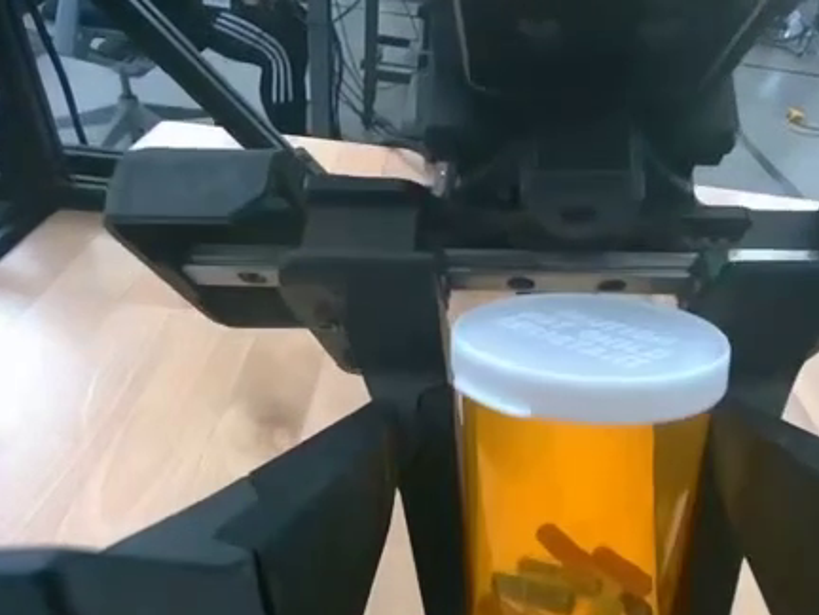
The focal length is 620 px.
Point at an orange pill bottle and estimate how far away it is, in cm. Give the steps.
Location: (581, 513)
Endpoints: (465, 488), (696, 488)
Apparent size = 696 - 465 = 231 px
Physical size: about 3.6 cm
Distance = focal length * physical size / apparent size = 620 * 3.6 / 231 = 9.7 cm
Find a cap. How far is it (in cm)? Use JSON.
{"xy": [590, 357], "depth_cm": 8.9}
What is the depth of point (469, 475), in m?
0.10
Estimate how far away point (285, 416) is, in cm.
34.2
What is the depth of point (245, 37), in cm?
159.7
